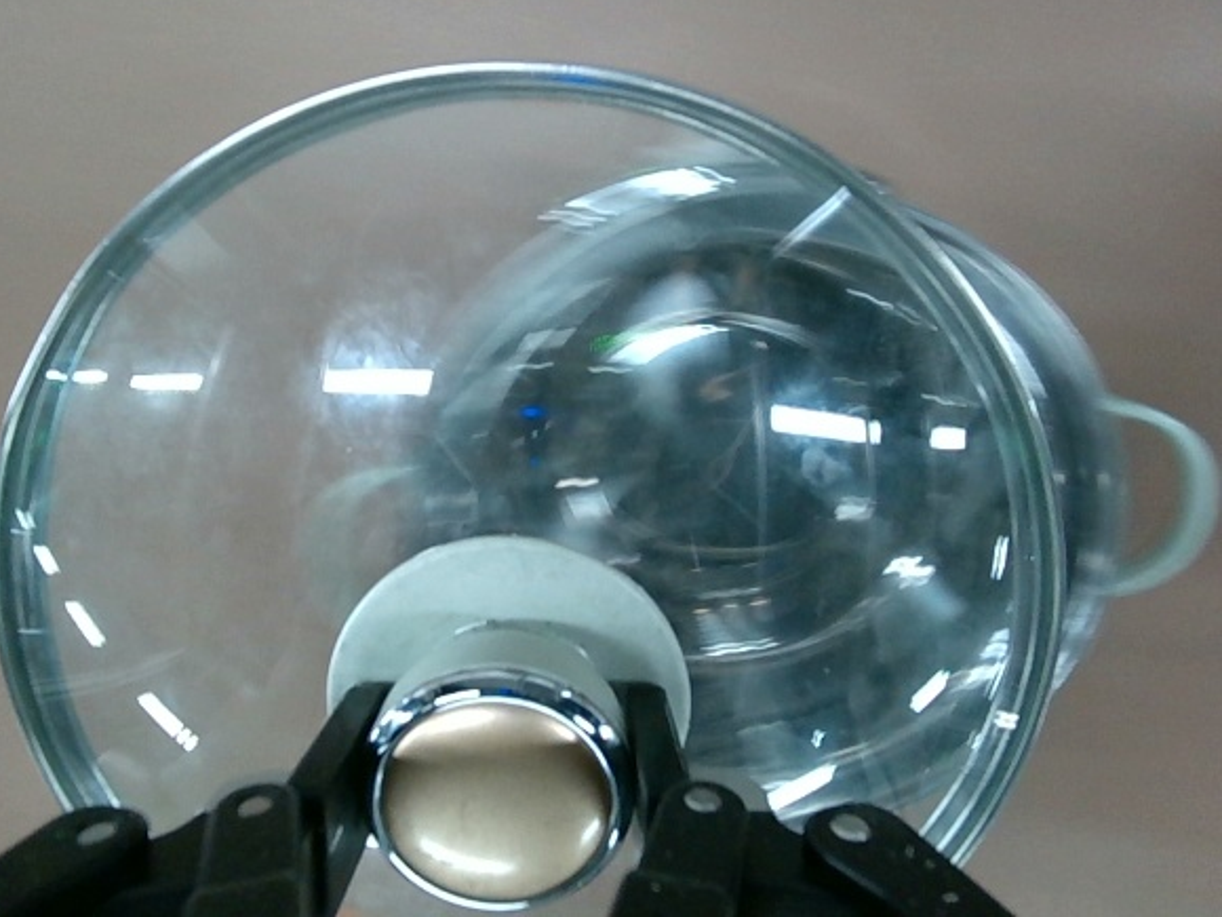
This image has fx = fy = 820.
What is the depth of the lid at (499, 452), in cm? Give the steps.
Actual span: about 21.7 cm
Opposite edges: (3, 435), (1047, 471)
Span in the image = sqrt((1047 - 3)^2 + (471 - 435)^2) = 1045 px
Distance from the camera = focal length * actual span / span in the image = 820 * 21.7 / 1045 = 17.0 cm
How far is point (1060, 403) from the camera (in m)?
0.304
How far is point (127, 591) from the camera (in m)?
0.195
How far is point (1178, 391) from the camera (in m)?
0.371
